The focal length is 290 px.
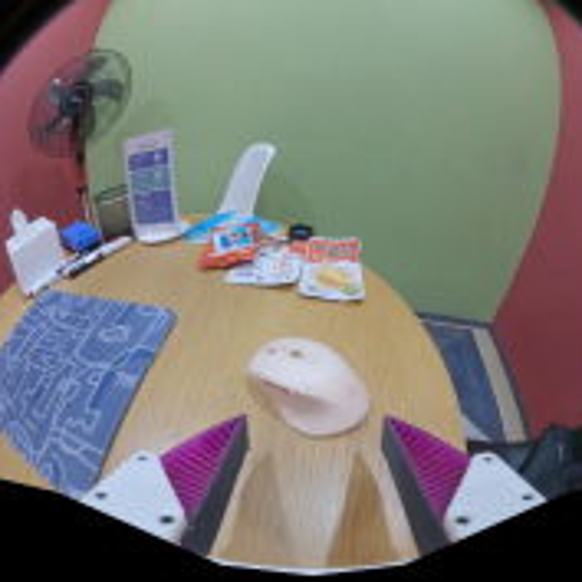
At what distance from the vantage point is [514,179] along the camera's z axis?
928 millimetres

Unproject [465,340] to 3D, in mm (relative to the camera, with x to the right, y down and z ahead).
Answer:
(935, 251, 1331)

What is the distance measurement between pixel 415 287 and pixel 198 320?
1.260 metres

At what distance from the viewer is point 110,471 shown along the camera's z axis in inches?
6.41

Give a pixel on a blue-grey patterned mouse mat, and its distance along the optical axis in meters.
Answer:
[77, 376], 0.232 meters

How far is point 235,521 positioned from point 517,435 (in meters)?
1.328

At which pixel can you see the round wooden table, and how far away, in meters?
(258, 317), 0.329 meters

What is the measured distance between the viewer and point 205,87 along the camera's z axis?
0.950m

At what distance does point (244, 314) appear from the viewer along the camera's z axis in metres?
0.333

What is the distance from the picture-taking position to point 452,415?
0.732ft

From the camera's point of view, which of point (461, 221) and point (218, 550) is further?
point (461, 221)

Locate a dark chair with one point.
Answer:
(554, 458)

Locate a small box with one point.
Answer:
(37, 251)

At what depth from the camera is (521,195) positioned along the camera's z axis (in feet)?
3.147

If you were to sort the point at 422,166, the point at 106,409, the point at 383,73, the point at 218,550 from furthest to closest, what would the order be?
the point at 422,166, the point at 383,73, the point at 106,409, the point at 218,550

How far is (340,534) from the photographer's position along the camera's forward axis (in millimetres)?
142

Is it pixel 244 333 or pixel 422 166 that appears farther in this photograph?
pixel 422 166

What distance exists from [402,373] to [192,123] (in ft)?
4.176

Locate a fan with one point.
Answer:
(80,103)

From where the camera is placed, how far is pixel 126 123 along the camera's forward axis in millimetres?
1053

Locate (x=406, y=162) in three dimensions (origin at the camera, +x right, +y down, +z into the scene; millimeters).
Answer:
(458, -538, 1032)

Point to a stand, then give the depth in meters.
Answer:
(152, 185), 0.432 meters

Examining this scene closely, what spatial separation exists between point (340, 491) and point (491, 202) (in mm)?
1342
